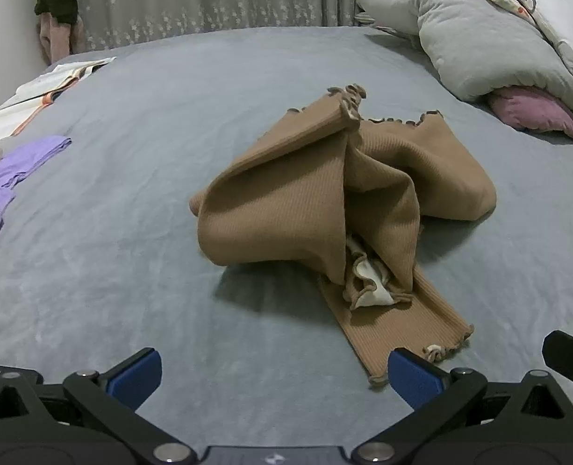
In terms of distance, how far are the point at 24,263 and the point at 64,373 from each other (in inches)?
6.44

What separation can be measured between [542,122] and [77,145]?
2.684ft

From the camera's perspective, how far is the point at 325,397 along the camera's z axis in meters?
0.201

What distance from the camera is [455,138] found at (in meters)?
0.438

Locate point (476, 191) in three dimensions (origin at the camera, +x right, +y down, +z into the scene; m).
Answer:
(0.186, -0.044, 0.304)

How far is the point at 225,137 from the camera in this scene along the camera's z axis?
0.466 meters

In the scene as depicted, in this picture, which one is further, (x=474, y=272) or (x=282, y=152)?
(x=474, y=272)

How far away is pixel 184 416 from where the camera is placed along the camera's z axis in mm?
190

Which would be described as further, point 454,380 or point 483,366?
point 483,366

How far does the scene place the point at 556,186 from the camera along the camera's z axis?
1.271 feet

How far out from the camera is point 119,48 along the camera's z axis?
48.97 inches

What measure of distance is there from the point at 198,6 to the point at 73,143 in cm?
191.0

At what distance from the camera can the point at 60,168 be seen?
44.7 centimetres

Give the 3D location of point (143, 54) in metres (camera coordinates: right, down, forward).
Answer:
(-0.494, -0.644, 1.042)

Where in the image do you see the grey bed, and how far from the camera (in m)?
[142,179], 0.396 m

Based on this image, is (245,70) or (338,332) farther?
(245,70)

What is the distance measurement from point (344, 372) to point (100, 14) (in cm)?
260.6

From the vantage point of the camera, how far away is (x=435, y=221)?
327mm
